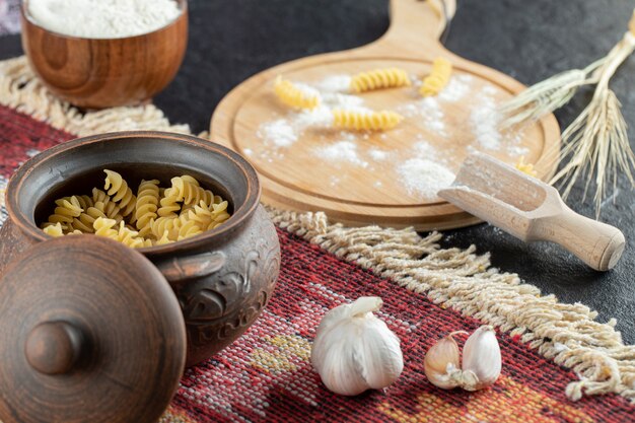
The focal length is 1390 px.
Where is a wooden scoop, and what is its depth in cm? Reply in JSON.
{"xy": [532, 210], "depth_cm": 88.2}
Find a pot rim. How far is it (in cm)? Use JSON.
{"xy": [162, 135], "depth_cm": 79.1}
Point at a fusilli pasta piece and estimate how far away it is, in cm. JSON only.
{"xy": [365, 120], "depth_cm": 99.1}
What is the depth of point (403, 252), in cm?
87.7
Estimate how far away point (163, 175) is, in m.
0.799
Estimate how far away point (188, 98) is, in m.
1.079
